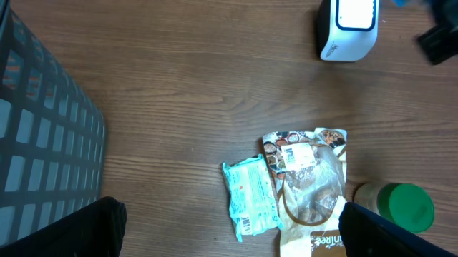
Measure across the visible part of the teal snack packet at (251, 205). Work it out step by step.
Actual size ≈ 11.3 cm
Opposite edges: (240, 162), (259, 233)
Apparent size = √((259 - 240)² + (233 - 162)²) = 73 px
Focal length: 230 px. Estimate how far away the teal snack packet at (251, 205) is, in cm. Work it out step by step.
Depth = focal length × actual size / apparent size = 230 × 11.3 / 73 = 35.6 cm
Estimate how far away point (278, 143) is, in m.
0.38
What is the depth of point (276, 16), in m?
0.48
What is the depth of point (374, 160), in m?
0.42
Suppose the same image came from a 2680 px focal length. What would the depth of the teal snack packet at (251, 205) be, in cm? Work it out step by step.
Depth = focal length × actual size / apparent size = 2680 × 11.3 / 73 = 414.8 cm
